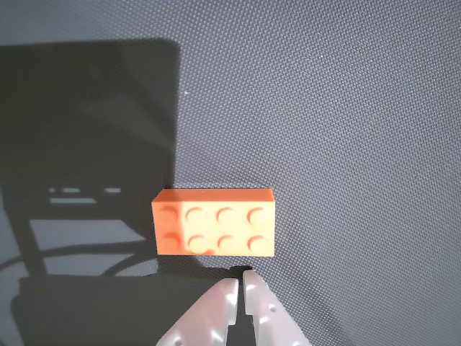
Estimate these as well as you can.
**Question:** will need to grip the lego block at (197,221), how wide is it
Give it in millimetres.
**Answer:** 20 millimeters

